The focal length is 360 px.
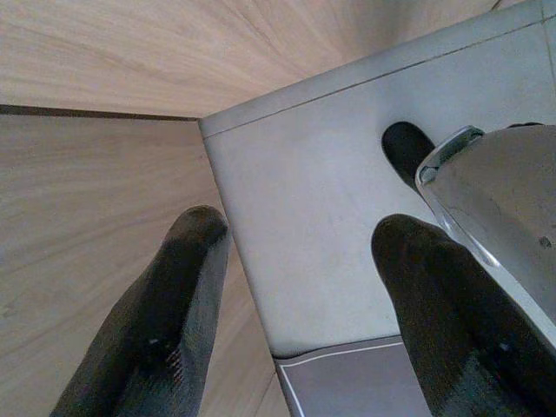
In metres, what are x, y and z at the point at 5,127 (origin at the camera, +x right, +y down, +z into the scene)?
(-0.249, -0.071, 0.316)

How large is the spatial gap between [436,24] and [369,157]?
8.67 inches

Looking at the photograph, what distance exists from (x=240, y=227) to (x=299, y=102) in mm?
272

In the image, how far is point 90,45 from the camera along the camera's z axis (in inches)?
9.61

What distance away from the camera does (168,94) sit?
429mm

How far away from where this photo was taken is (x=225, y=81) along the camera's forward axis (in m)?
0.452

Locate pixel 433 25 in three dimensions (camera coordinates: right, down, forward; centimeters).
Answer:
(21.4, -25.5, 49.6)

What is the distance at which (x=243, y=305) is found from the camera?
0.697 metres

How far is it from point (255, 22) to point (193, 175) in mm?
367

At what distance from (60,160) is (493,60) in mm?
608

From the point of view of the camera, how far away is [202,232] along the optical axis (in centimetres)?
8.4

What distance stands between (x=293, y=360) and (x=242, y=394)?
0.155 metres

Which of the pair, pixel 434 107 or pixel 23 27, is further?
pixel 434 107

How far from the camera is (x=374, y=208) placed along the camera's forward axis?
0.634m

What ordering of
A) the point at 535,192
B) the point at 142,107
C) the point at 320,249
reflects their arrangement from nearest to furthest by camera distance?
1. the point at 535,192
2. the point at 142,107
3. the point at 320,249

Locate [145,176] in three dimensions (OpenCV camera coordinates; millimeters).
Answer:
(-187, -41, 485)

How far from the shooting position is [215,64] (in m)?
0.369

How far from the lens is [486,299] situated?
0.063 meters

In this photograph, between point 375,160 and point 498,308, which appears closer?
point 498,308

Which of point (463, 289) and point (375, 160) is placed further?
point (375, 160)

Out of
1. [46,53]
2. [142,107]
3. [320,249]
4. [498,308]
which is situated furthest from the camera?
[320,249]

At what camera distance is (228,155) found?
0.696 metres

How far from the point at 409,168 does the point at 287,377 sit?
507 mm
